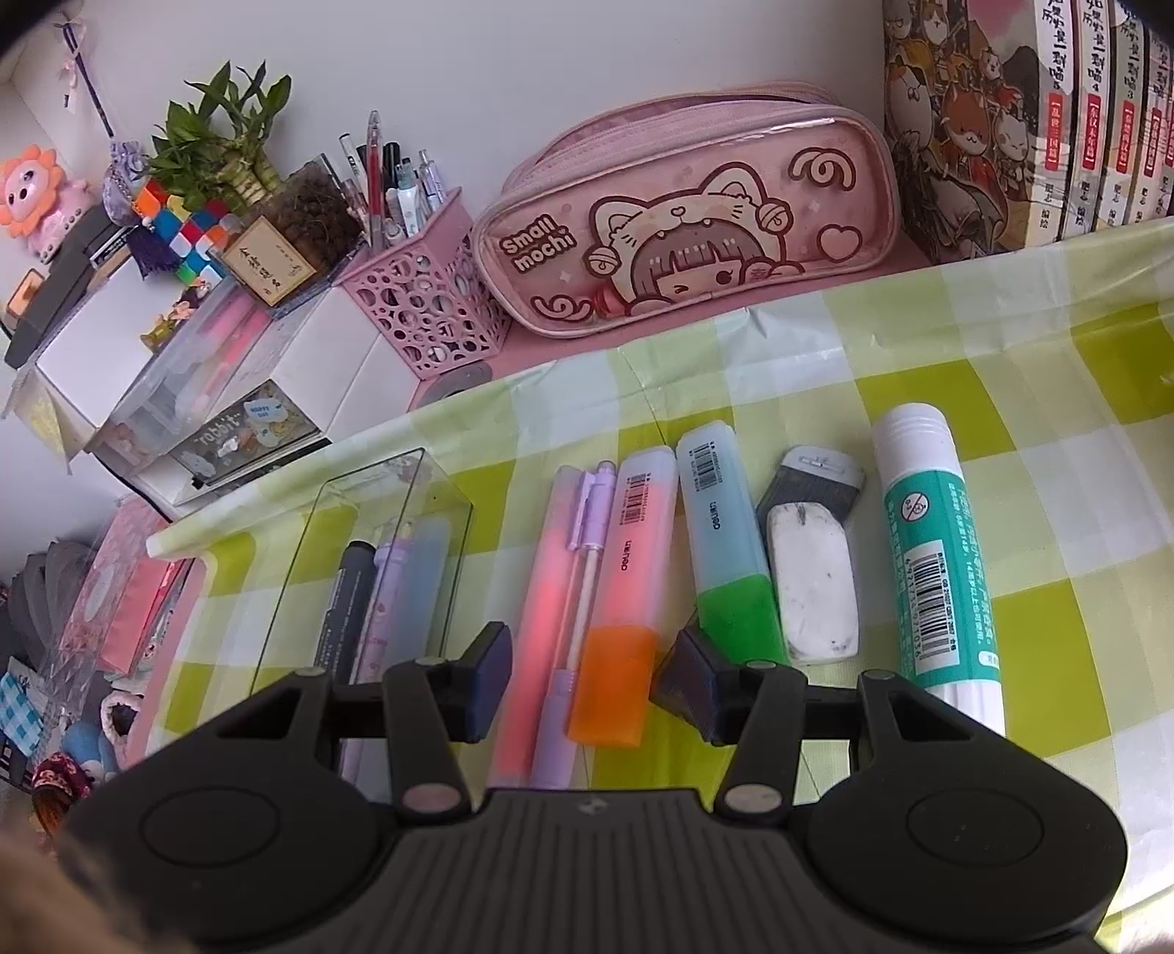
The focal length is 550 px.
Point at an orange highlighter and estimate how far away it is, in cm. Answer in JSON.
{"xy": [630, 579], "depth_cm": 18.7}
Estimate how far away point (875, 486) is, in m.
0.181
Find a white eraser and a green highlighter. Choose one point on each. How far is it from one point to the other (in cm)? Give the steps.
White eraser: at (811, 579), depth ≈ 15.6 cm
Green highlighter: at (723, 551), depth ≈ 17.3 cm
Offset in the image plane ≈ 2.5 cm
Depth offset = 17.3 - 15.6 = 1.7 cm
Distance = sqrt(offset in the image plane^2 + depth offset^2) = sqrt(2.5^2 + 1.7^2) = 3.0 cm
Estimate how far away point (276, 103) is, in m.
0.225
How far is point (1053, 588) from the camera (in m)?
0.129
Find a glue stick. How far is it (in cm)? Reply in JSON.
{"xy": [932, 543], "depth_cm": 13.3}
